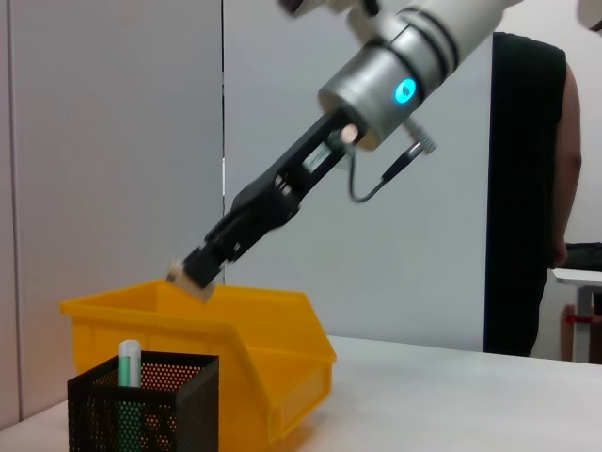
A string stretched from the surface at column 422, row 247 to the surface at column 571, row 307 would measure 2.188 meters.
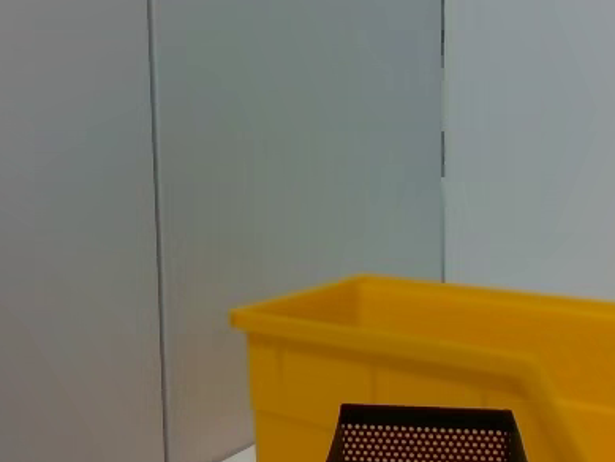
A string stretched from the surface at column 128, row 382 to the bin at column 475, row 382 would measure 0.212 meters.
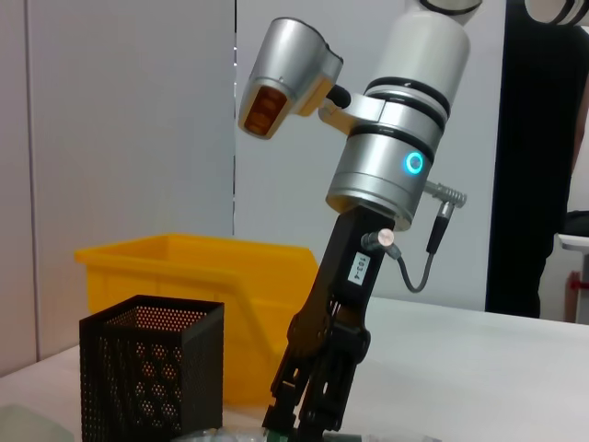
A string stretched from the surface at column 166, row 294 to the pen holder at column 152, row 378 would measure 0.154 meters.
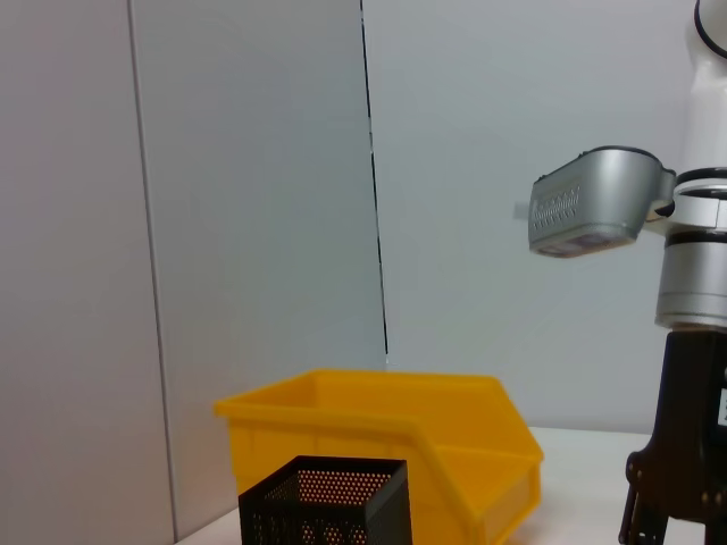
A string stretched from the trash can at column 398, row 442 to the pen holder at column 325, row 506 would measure 0.130 meters.
